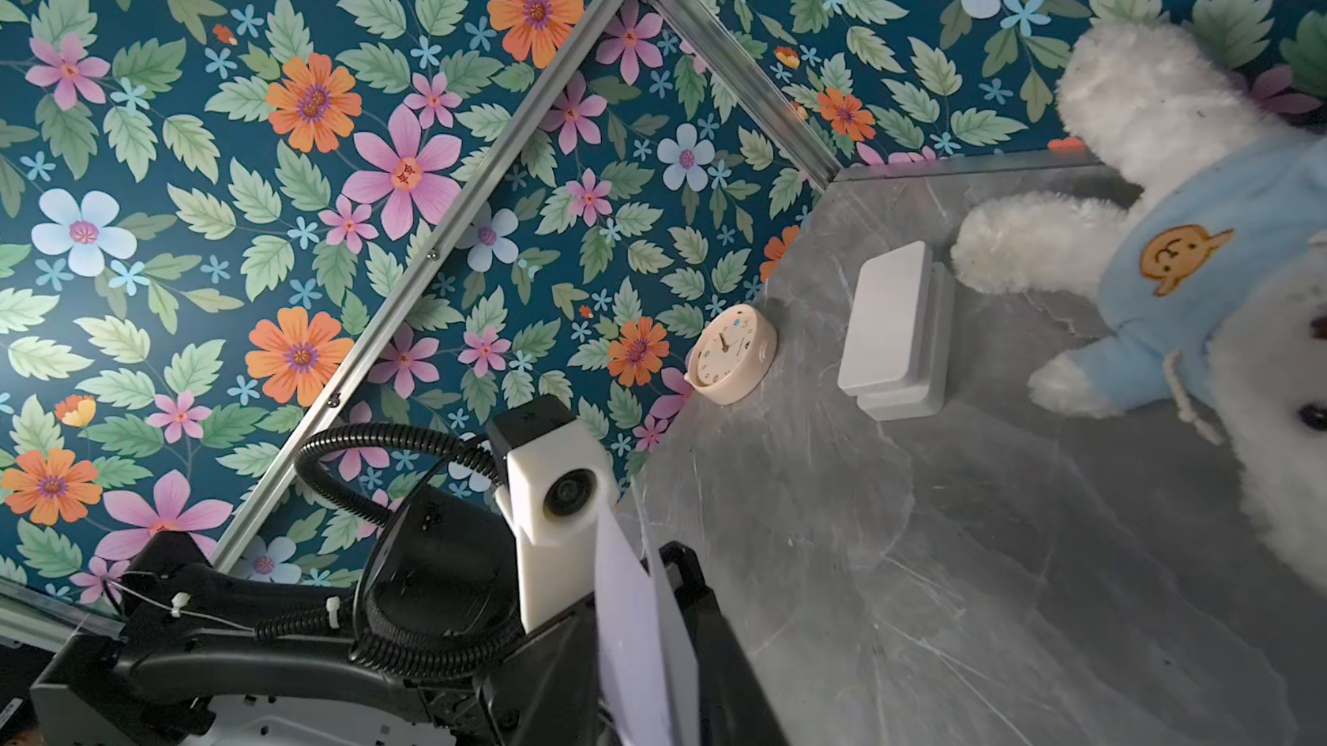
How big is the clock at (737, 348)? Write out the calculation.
Real size ≈ 11.7 cm
Opposite edges: (703, 395), (761, 315)
Size in pixels = sqrt((761 - 703)^2 + (395 - 315)^2) = 99 px
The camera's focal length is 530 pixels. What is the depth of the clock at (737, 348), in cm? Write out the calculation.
Depth = focal length * real size / size in pixels = 530 * 11.7 / 99 = 62.6 cm
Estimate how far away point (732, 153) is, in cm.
78.8
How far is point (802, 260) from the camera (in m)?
0.717
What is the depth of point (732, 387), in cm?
65.8
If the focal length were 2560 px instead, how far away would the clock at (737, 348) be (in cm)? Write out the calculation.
Depth = focal length * real size / size in pixels = 2560 * 11.7 / 99 = 302.5 cm
